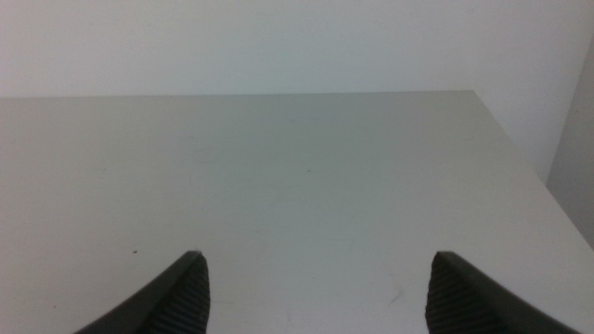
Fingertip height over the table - 0.150 meters
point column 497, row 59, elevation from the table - 0.050 meters
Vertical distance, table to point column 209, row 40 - 0.089 meters
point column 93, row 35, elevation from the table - 0.101 meters
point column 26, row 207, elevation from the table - 0.000 meters
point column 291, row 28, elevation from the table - 0.102 meters
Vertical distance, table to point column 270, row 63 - 0.053 meters
